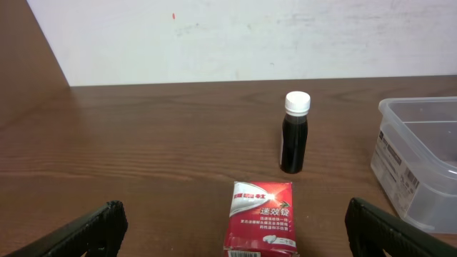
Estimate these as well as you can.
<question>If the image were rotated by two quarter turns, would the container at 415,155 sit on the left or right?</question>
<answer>left</answer>
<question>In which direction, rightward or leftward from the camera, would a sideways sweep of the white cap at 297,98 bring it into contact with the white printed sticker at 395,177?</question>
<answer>rightward</answer>
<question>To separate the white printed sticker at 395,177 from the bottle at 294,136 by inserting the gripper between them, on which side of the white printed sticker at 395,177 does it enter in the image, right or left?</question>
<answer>left</answer>
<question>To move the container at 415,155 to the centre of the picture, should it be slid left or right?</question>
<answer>left</answer>
